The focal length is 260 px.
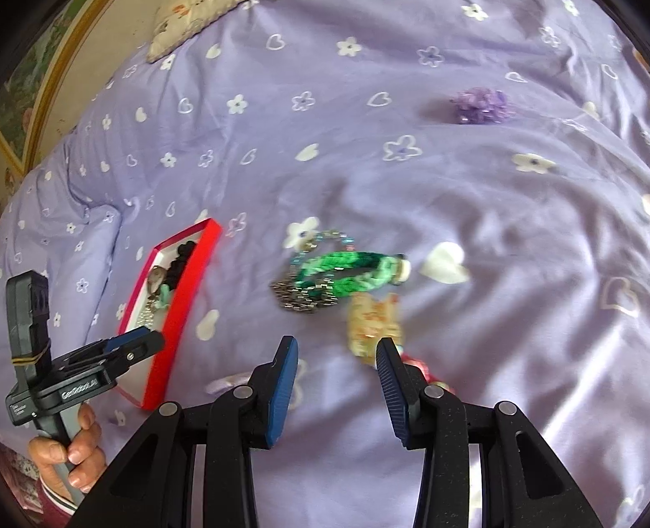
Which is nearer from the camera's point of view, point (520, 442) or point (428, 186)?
point (520, 442)

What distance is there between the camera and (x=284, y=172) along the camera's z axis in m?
0.346

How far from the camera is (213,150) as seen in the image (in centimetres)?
48.8

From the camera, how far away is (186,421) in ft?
0.209

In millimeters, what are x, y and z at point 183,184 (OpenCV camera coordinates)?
(-326, -187, 514)

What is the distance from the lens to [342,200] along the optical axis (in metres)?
0.250

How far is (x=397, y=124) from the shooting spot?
0.290 meters

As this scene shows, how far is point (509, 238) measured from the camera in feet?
0.491

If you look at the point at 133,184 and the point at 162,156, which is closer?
the point at 162,156

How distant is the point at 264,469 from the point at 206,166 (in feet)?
1.796

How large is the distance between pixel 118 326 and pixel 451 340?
0.601 metres

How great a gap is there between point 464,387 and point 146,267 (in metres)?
0.546

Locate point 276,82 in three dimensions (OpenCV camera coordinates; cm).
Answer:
(-9.4, -34.8, 40.2)

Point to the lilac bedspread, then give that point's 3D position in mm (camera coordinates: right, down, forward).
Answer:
(411, 65), at (142, -338, 324)

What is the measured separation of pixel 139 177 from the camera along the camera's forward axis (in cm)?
55.6

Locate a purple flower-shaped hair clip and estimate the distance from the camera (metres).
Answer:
(483, 105), 0.210 metres

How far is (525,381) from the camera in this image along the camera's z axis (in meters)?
0.094

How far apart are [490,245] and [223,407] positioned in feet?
0.603

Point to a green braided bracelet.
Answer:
(349, 272)

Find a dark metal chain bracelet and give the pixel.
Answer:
(305,297)
